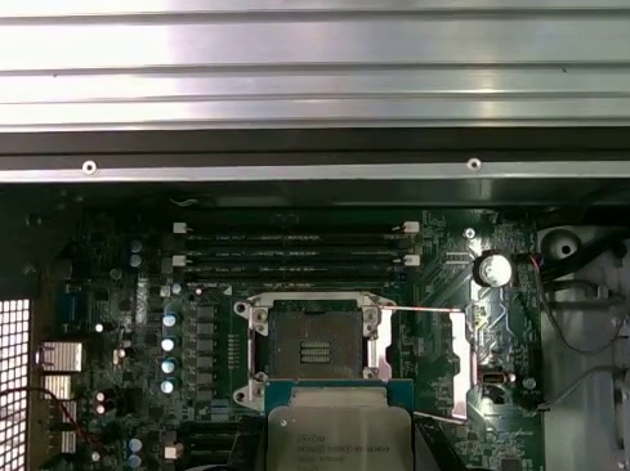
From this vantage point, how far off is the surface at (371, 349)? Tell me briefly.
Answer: Maybe 316 mm.
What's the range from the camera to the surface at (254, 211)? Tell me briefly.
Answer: Estimated at 330 mm.
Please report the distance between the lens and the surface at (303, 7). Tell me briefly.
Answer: I'd estimate 360 mm.
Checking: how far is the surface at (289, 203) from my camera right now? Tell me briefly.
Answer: Roughly 323 mm.
